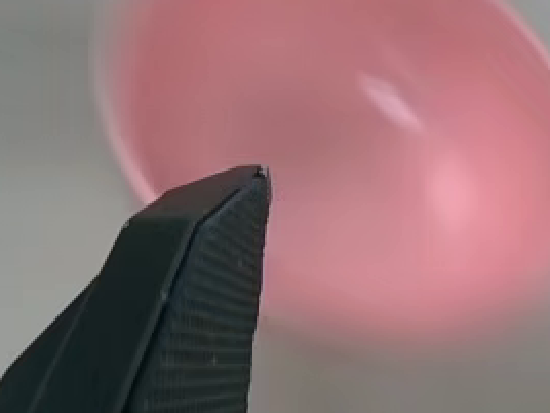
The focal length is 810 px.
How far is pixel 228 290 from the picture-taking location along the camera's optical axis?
0.087 metres

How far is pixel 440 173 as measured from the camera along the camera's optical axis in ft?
0.877

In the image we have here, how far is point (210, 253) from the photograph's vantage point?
8.1 centimetres

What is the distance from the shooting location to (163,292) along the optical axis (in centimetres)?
7.2

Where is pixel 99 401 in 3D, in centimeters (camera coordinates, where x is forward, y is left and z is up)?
(6.5, 1.3, -1.4)

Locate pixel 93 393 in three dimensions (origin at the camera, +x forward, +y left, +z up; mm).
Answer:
(66, 13, -14)

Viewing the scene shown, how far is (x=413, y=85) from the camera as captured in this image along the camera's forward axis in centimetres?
27.1

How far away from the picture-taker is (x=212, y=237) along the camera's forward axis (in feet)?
0.267

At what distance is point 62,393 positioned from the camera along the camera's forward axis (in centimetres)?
6.6

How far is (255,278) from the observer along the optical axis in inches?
3.91

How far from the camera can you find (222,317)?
84mm
